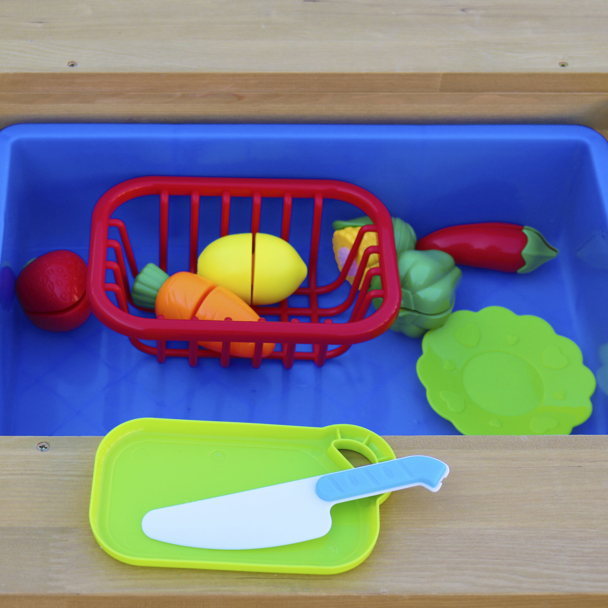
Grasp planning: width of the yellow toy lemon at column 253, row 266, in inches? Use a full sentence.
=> The real-world width of the yellow toy lemon at column 253, row 266 is close to 2 inches.
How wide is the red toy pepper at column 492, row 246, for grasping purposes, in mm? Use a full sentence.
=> The red toy pepper at column 492, row 246 measures 31 millimeters across.
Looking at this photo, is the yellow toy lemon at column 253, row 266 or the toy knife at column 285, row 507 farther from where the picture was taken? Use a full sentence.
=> For the yellow toy lemon at column 253, row 266 versus the toy knife at column 285, row 507, the deeper object is the yellow toy lemon.
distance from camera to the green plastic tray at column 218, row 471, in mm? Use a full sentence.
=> Along the camera's viewing axis, the green plastic tray at column 218, row 471 is 471 millimeters out.
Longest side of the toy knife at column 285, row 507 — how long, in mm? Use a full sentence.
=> The object referred to as the toy knife at column 285, row 507 is roughly 146 millimeters long.
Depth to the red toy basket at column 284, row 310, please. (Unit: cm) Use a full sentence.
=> The red toy basket at column 284, row 310 appears at a camera distance of 62 centimeters.
